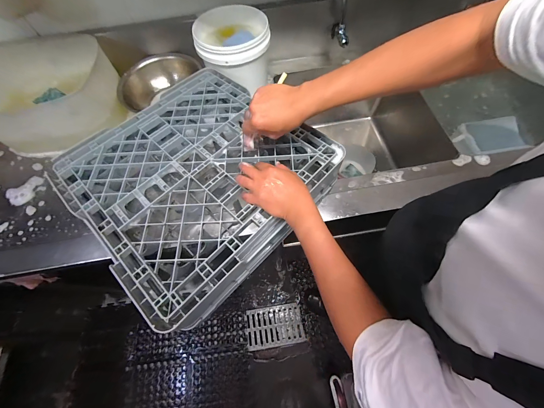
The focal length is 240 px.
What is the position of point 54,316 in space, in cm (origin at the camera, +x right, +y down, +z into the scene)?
(-111.0, 57.6, 120.6)

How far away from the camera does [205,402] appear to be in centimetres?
113.6

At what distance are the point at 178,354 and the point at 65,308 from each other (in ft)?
2.14

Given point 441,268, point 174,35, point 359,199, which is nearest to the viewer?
point 441,268

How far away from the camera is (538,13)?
0.23 meters

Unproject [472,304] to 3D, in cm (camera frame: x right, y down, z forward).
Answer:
(17.8, 8.9, 21.0)

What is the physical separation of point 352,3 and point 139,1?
0.66m

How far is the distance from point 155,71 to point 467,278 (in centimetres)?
97.6

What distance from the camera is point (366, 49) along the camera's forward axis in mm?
918

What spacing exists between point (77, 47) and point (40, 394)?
4.653ft

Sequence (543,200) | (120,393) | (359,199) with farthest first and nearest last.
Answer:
(120,393) > (359,199) > (543,200)

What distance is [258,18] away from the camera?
72.4 centimetres

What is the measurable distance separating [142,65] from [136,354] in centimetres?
129.2

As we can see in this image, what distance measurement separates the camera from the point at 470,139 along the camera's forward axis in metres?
0.74

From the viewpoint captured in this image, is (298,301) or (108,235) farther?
(298,301)

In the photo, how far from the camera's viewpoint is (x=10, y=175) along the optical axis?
0.72 metres

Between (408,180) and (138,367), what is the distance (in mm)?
1475

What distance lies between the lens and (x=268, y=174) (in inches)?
17.19

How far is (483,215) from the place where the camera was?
25.9 cm

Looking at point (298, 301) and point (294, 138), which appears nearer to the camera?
point (294, 138)

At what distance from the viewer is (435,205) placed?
14.22 inches

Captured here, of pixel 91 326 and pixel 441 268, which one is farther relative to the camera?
pixel 91 326

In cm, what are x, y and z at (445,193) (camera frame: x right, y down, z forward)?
(27.4, -1.7, 37.3)
